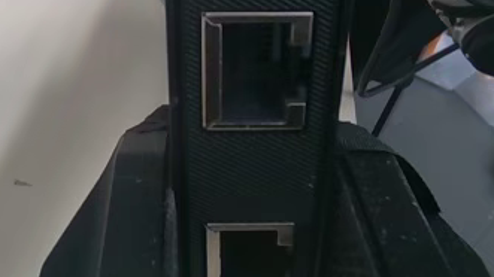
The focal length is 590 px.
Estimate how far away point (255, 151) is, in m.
0.074
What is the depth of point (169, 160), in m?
0.078
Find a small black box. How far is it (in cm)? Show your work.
Position in the image: (258, 87)
Endpoints: (170, 104), (338, 104)
Size in the image = 338 − 170 = 168 px
Actual size ≈ 2.1 cm
Distance from the camera = focal length × actual size / size in the image = 590 × 2.1 / 168 = 7.4 cm
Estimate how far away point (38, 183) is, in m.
0.221
